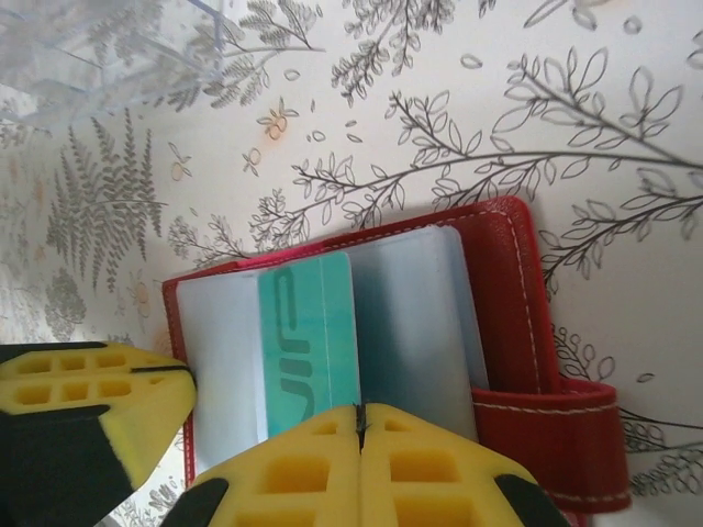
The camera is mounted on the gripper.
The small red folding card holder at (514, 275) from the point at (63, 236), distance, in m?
0.286
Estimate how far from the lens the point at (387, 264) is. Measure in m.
0.105
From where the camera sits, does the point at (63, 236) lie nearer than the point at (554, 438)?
no
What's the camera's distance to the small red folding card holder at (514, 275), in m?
0.094
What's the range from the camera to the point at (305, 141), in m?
0.135
